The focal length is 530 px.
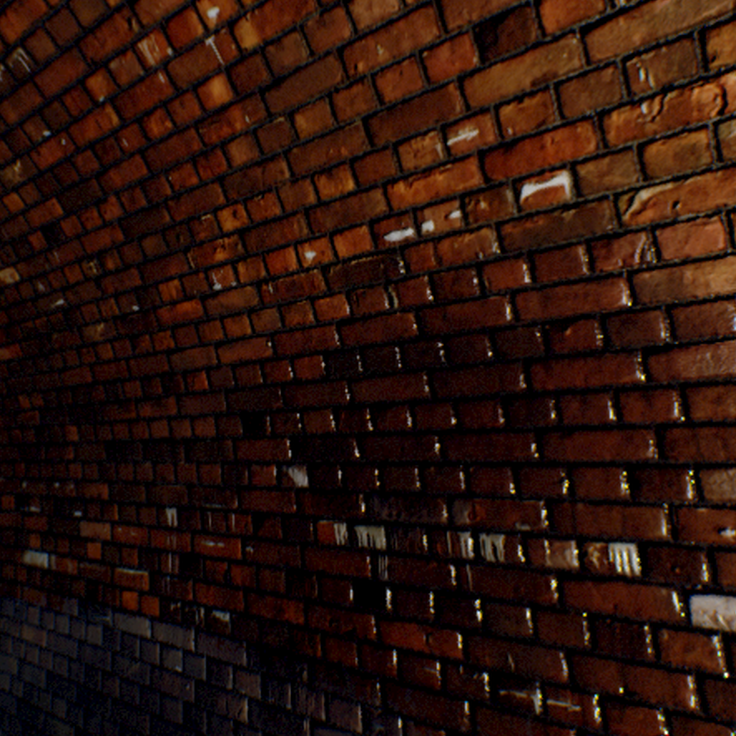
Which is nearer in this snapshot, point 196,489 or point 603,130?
point 603,130

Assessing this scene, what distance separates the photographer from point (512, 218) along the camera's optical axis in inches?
54.0

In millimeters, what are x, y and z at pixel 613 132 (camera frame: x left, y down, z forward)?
(-546, -534, 1209)

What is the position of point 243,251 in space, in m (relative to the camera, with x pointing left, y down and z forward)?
(0.43, -0.41, 1.77)

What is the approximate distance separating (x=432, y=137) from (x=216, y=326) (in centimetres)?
105

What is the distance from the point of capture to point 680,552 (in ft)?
4.45

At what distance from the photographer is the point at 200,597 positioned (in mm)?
2146

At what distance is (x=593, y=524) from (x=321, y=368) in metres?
0.89

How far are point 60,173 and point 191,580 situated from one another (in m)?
1.70

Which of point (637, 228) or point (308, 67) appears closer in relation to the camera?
point (637, 228)

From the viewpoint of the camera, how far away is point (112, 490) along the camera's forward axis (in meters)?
2.44

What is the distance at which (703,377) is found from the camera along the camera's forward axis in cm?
129

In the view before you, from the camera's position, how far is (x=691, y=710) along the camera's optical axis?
4.45 feet

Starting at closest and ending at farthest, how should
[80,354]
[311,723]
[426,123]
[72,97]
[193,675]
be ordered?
[426,123], [72,97], [311,723], [193,675], [80,354]

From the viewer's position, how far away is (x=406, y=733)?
1701mm

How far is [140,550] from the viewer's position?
234cm

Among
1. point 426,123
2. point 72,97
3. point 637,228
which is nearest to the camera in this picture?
point 637,228

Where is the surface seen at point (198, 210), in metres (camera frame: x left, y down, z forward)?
(0.60, -0.56, 1.77)

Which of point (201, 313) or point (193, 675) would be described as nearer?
point (201, 313)

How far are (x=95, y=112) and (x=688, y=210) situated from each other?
1787mm

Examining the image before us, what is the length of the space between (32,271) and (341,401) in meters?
1.68

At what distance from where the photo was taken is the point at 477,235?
1425 mm

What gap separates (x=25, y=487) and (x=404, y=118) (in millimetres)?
2796
